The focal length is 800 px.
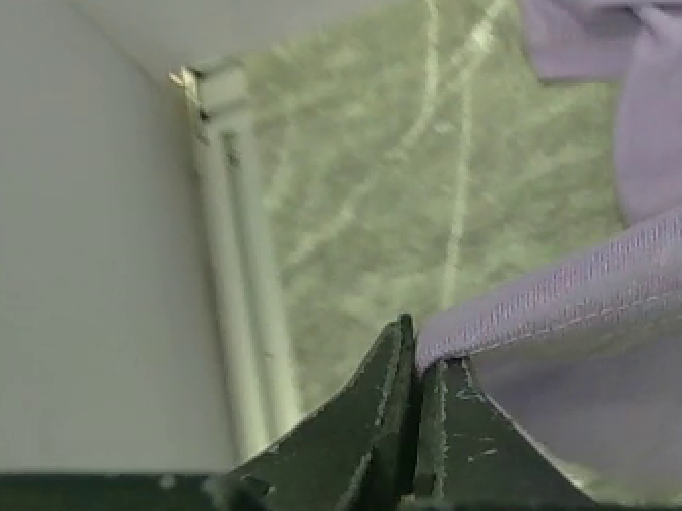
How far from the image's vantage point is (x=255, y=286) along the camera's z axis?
42.1 cm

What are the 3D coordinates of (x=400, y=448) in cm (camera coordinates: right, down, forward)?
(0.7, 2.2, 9.0)

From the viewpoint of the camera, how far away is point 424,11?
1.437 feet

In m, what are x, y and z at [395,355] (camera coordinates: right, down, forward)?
(0.009, 0.016, 0.125)

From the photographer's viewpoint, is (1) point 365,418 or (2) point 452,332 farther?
(2) point 452,332

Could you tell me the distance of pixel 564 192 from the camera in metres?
0.38

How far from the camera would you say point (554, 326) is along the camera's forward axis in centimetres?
12.7

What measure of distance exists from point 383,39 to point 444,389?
36.1cm

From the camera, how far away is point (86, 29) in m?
0.44

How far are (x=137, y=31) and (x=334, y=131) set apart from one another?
0.13 meters

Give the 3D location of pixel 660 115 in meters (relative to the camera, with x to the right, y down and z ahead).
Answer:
(0.152, -0.067, 0.362)

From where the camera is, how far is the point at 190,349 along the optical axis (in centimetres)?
41.8

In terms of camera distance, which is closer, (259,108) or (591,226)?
(591,226)

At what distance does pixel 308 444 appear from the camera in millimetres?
91

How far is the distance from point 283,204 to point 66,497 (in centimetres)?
39.5

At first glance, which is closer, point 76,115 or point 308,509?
point 308,509

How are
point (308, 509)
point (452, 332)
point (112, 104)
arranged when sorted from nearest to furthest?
point (308, 509) < point (452, 332) < point (112, 104)

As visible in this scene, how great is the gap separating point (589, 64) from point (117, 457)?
0.29 meters

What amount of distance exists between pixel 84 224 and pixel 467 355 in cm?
28.5

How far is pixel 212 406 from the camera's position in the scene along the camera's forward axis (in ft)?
1.37

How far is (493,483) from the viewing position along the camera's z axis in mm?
77

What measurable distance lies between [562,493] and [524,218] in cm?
31.4

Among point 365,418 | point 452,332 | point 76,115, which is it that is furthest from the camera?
point 76,115
